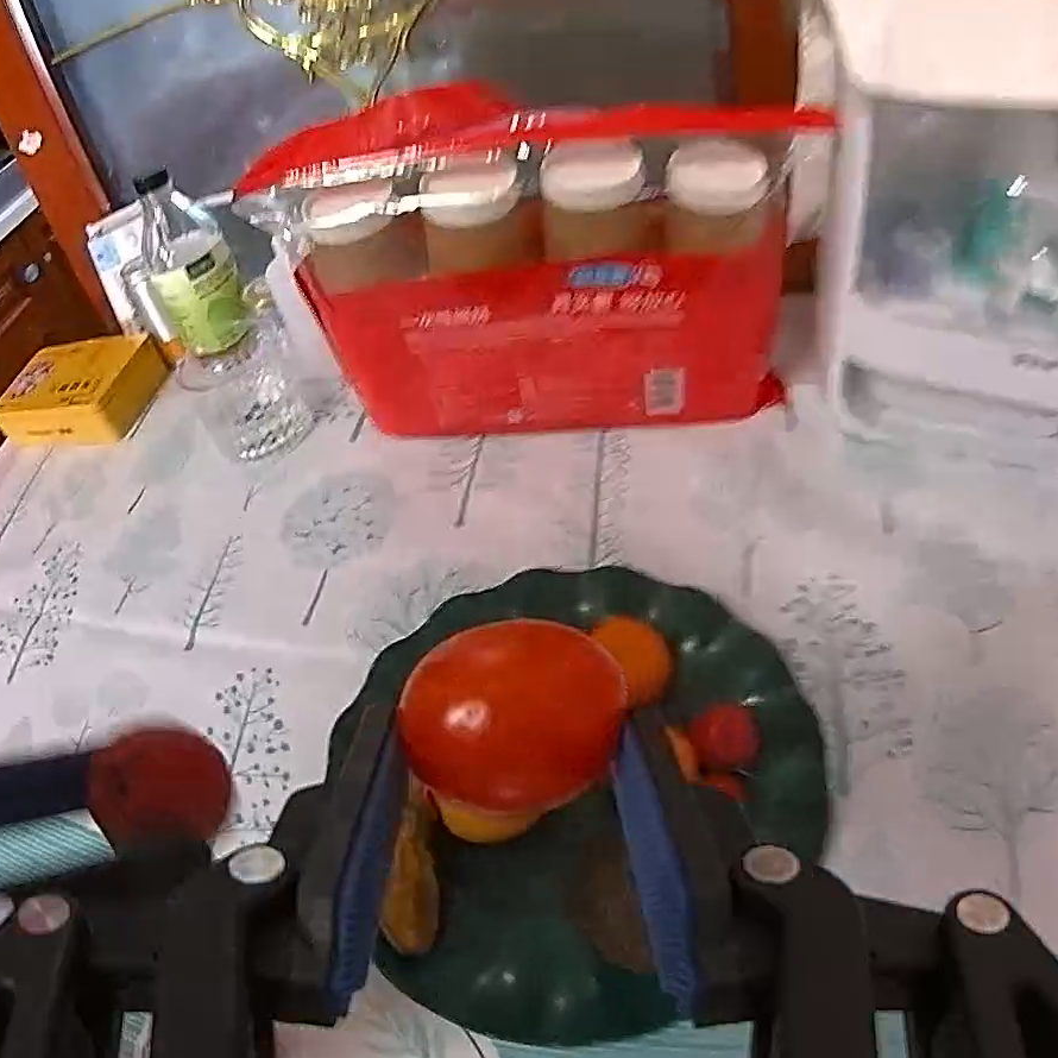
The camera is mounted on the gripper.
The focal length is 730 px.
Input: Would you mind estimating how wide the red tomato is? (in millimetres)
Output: About 38 millimetres
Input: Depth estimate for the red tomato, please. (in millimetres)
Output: About 105 millimetres
